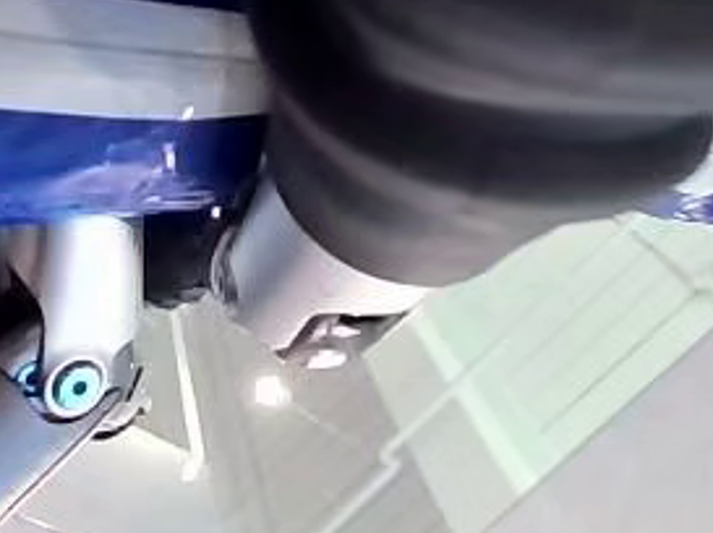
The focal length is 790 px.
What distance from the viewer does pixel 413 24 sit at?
0.059 metres

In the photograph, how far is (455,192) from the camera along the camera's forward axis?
70mm

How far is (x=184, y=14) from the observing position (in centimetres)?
8.9

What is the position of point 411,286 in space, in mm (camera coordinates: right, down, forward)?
(6, 2, 100)

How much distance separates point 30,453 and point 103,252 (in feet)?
0.305

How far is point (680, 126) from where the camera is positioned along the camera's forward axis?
0.071m

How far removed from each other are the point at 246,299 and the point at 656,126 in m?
0.064

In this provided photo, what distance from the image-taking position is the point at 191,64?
0.093 metres

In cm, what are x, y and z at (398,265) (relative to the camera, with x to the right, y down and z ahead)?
(0.4, 0.0, 9.0)

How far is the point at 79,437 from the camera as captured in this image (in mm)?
195

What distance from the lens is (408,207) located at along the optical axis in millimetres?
76

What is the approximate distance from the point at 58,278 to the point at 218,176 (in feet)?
0.128

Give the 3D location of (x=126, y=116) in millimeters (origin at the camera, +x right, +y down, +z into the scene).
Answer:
(-28, -18, 92)

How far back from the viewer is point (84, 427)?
18.8cm

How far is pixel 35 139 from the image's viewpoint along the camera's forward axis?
8.7 centimetres

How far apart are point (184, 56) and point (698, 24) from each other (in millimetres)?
57
